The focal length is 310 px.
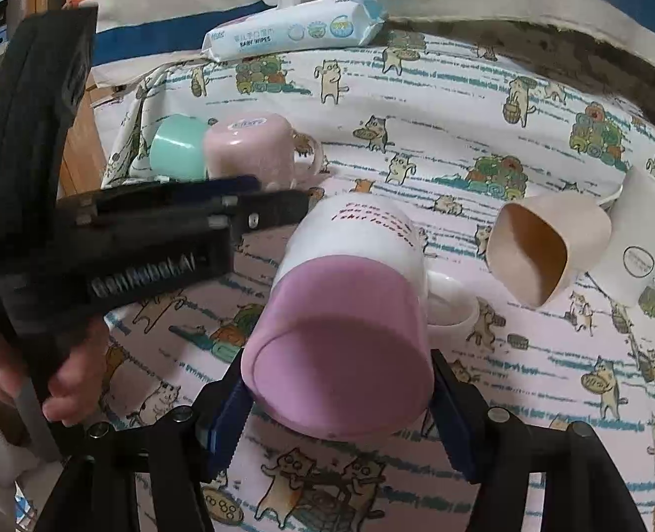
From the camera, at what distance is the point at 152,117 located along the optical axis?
1.236 feet

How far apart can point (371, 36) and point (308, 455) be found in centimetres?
37.5

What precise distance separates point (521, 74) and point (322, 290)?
30.5 cm

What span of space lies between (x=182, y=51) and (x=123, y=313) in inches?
15.78

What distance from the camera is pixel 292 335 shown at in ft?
0.277

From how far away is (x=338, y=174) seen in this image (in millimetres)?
349

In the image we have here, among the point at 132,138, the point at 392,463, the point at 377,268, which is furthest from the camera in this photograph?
the point at 132,138

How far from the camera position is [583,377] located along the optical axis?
141 mm

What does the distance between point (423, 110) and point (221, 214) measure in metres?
0.252

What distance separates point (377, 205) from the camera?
0.138m

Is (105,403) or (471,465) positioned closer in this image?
(471,465)

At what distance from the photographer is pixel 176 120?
34.8 cm

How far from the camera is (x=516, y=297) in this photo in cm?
20.0

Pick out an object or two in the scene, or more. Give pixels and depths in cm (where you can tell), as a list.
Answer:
- beige square cup (544, 252): 21.8 cm
- white cup (644, 242)

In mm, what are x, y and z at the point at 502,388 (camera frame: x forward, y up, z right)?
(150, -72, 103)

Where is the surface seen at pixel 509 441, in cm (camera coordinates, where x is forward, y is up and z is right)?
(5.7, -4.4, 4.5)

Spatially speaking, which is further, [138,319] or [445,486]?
[138,319]

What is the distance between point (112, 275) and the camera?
71 mm
